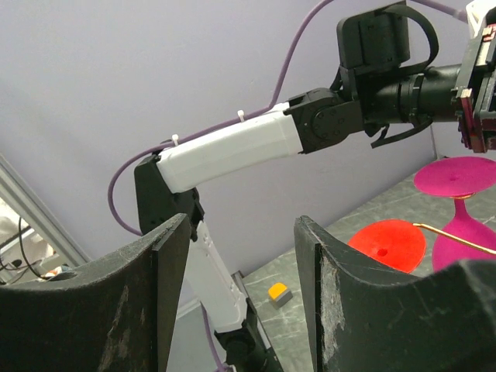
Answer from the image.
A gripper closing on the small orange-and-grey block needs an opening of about 0.05 meters.
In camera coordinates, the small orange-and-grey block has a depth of 0.71 meters.
